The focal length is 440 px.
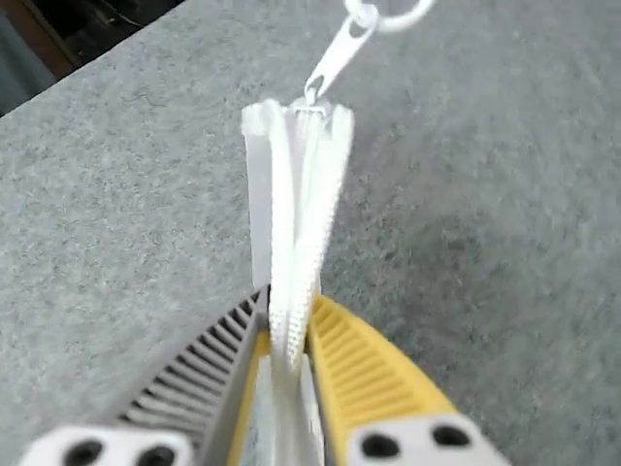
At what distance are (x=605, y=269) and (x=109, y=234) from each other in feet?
1.131

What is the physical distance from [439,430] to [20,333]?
0.325 m

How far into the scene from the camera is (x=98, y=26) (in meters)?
1.368

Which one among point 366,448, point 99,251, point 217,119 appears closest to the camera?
point 366,448

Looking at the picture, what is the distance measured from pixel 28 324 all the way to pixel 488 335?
1.023ft

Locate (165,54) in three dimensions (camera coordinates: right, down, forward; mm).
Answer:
(-124, -158, 407)

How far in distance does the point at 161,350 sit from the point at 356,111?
0.756 feet

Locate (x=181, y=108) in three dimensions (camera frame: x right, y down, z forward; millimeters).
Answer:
(-101, -102, 378)

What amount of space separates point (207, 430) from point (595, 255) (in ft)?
0.960

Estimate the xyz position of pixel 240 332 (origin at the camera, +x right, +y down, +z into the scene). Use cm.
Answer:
(-1.5, 2.6, 11.1)

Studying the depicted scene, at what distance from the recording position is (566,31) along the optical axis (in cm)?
35.9

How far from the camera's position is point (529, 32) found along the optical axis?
363mm

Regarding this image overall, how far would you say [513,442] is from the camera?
9.84 inches

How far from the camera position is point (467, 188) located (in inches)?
12.39

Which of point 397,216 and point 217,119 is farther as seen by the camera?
point 217,119

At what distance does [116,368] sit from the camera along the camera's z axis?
29.4 centimetres

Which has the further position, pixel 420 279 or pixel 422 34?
pixel 422 34

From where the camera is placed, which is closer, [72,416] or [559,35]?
[72,416]

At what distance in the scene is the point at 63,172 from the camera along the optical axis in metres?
0.366

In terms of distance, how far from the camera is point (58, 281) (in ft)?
1.069

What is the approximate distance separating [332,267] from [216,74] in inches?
8.14

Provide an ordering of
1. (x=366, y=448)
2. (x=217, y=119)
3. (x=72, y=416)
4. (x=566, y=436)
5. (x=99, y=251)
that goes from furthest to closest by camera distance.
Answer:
(x=217, y=119)
(x=99, y=251)
(x=72, y=416)
(x=566, y=436)
(x=366, y=448)

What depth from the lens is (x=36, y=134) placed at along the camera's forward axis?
1.271 feet
